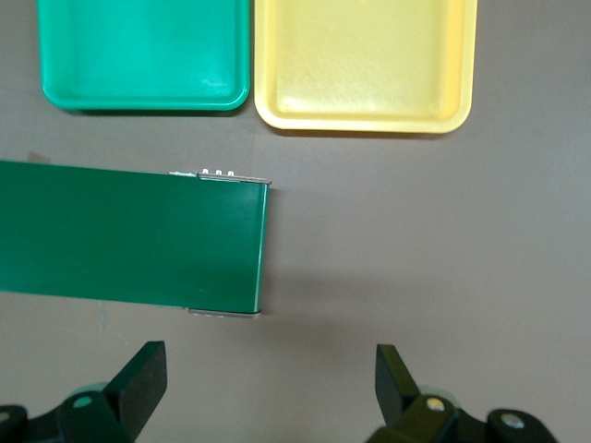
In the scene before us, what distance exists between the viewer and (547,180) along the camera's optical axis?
468 mm

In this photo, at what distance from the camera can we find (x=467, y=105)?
1.424 feet

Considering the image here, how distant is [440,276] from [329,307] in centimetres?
15.4

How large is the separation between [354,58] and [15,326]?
57.4cm

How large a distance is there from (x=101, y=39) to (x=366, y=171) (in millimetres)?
378

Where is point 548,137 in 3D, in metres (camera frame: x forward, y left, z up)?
(0.463, -0.328, 0.112)

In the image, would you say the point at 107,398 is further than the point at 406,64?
No

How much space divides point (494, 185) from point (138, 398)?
480 millimetres

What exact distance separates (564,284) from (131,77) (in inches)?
25.00

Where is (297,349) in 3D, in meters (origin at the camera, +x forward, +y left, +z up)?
(0.485, 0.000, -0.172)

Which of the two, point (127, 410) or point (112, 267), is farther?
point (112, 267)

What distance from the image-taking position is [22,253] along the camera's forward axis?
39.8 centimetres

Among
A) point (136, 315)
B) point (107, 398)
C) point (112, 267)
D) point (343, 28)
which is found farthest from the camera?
point (136, 315)

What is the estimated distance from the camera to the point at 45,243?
15.67 inches

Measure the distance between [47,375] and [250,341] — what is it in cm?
28.4

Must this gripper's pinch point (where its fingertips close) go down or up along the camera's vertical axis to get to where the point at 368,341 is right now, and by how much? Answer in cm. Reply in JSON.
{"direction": "down", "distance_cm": 10.1}

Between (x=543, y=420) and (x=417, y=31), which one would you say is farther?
(x=543, y=420)

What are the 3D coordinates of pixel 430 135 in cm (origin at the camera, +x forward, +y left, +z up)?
(46.2, -17.3, 11.4)

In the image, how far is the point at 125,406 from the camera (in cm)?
11.5

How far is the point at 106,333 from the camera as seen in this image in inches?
18.95

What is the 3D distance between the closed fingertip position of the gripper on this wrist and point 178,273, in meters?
0.27

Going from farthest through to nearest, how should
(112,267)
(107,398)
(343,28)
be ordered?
(343,28) > (112,267) > (107,398)

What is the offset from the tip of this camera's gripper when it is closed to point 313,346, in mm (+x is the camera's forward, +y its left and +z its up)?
(321, -32, -108)

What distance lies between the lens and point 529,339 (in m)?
0.49

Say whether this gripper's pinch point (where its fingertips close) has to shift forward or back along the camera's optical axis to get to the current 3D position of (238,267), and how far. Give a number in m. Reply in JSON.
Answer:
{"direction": "forward", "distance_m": 0.242}

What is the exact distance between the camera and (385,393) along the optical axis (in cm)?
13.1

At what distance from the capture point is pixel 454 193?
468mm
